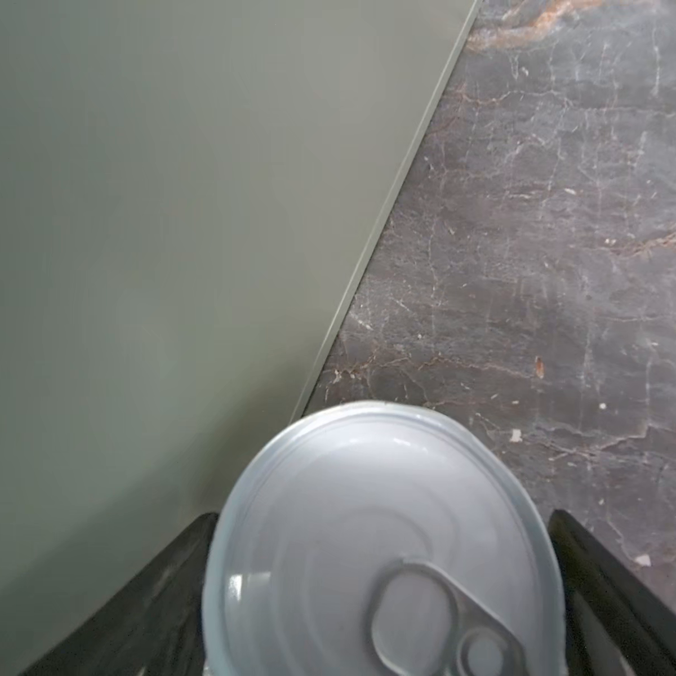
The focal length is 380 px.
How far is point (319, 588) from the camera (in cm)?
8.0
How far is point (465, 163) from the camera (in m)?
0.161
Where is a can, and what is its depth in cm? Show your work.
Pixel: (380, 526)
Opposite edges: (214, 538), (550, 538)
Span in pixels = 550 − 214 = 336 px
True span ≈ 7.2 cm
Depth = focal length × true span ÷ span in pixels = 380 × 7.2 ÷ 336 = 8.1 cm
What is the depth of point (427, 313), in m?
0.151
